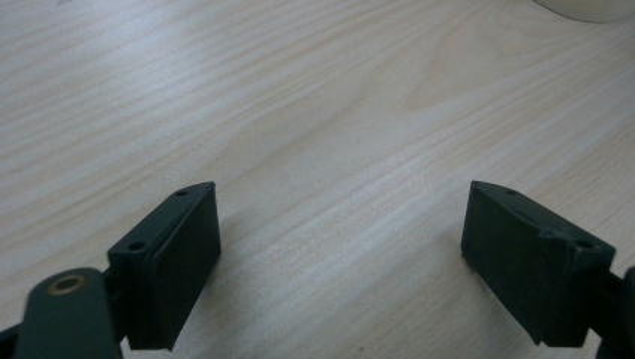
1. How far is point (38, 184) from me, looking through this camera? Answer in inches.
Roughly 4.4 in
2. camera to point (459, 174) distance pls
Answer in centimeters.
Roughly 12.2 cm
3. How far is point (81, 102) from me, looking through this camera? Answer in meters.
Roughly 0.131 m
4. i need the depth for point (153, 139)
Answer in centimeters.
Roughly 12.3 cm
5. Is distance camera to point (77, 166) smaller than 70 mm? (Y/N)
N
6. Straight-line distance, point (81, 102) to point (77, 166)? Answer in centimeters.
Roughly 3.2 cm
